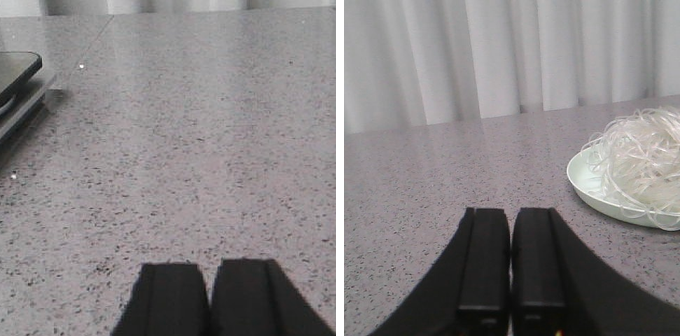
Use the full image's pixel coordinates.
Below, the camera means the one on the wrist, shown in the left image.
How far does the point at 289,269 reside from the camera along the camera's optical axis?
0.237 m

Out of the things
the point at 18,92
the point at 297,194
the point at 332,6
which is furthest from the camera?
the point at 332,6

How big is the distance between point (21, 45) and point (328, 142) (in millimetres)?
371

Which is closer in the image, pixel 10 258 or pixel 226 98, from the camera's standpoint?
pixel 10 258

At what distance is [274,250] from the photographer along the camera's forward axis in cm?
24.9

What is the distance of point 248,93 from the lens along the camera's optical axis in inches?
16.59

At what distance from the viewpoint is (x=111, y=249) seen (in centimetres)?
25.9

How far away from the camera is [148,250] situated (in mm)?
256

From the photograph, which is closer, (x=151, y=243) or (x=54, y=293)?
(x=54, y=293)

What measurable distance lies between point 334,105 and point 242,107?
0.068m

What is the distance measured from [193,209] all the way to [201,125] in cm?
10.6

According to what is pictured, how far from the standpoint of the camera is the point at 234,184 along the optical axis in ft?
0.994

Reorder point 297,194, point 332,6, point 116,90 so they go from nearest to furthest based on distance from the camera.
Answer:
point 297,194
point 116,90
point 332,6

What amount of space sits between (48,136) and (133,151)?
6.9 cm

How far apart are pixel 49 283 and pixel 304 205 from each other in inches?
5.28

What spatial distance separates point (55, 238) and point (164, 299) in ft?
0.608

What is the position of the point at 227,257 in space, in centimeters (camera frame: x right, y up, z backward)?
(2.8, -4.2, -24.7)

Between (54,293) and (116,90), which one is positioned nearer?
(54,293)

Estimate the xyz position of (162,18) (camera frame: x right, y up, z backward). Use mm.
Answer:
(-7, 183, -648)

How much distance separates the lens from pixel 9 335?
0.711 feet

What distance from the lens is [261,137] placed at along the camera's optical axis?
352mm

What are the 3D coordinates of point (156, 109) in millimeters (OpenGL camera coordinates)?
(-9, 45, -405)

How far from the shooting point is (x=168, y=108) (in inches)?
15.98
